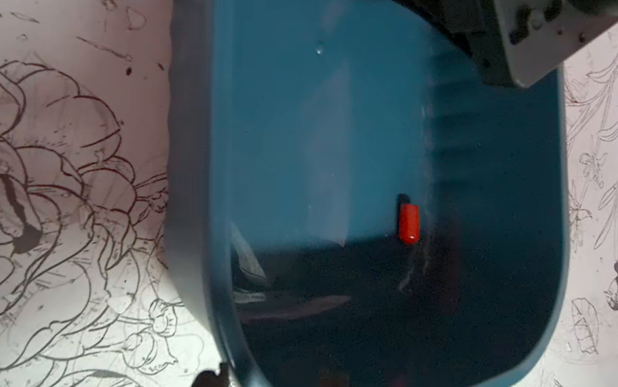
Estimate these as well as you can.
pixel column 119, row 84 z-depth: 15 cm
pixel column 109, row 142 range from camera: 15 cm
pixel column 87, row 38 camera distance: 14 cm
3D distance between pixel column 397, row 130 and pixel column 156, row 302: 13 cm
